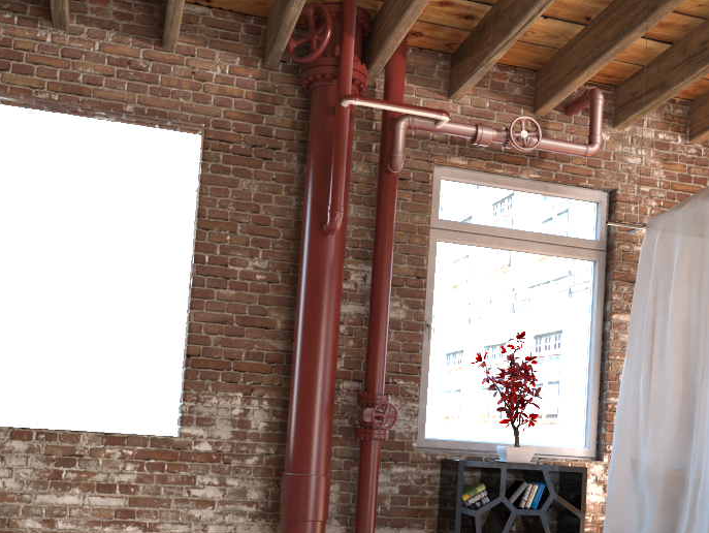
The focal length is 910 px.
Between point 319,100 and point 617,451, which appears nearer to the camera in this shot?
point 617,451

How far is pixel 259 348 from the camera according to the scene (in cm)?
530

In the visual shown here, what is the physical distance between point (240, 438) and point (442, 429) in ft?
4.18

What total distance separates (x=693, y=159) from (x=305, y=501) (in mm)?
3548

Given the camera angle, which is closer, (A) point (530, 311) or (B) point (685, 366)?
(B) point (685, 366)

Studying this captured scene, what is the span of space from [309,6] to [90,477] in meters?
2.89

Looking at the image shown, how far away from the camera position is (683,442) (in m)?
4.04

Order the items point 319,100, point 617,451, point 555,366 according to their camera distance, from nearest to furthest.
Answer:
point 617,451, point 319,100, point 555,366

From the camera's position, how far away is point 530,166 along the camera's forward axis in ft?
19.5

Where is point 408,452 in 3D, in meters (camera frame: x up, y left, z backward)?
(-1.13, -0.33, -5.43)

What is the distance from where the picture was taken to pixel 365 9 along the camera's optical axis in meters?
5.44

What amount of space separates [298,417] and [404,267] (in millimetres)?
1196

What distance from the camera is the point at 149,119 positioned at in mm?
5439

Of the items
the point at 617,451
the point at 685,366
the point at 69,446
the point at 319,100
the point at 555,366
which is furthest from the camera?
the point at 555,366

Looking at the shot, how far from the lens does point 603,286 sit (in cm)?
603

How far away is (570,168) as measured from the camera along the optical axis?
602cm

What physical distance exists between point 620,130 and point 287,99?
2250 mm

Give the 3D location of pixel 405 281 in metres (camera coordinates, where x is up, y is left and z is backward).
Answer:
(-0.09, -0.31, -5.60)

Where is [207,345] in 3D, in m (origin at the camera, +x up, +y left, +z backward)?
(-0.45, 0.84, -5.23)

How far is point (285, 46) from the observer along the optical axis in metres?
5.34

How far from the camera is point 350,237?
18.2ft

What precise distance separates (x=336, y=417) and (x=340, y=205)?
126 cm

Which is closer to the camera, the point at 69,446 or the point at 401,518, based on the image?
the point at 69,446
